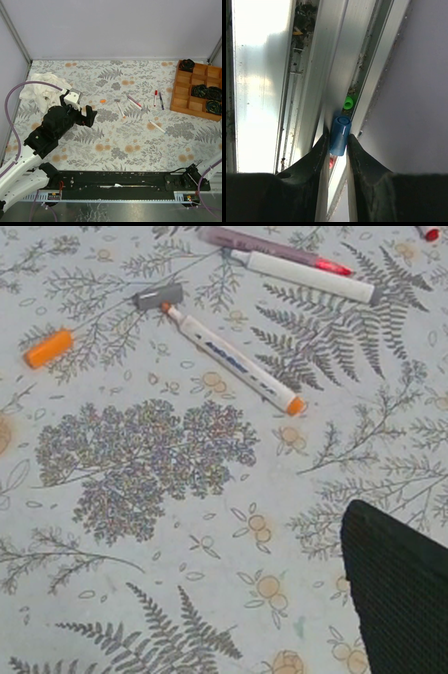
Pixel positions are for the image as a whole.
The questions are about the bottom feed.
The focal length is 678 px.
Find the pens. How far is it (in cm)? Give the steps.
Location: (309, 278)
Edges: (231, 255), (371, 295)
Span in the image = √((371 - 231)² + (295 - 255)²) = 146 px
Physical span ≈ 9.9 cm
Depth = focal length · physical span / span in the image = 678 · 9.9 / 146 = 46.0 cm
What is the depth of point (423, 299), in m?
0.47
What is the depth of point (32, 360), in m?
0.41
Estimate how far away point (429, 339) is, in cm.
45.3
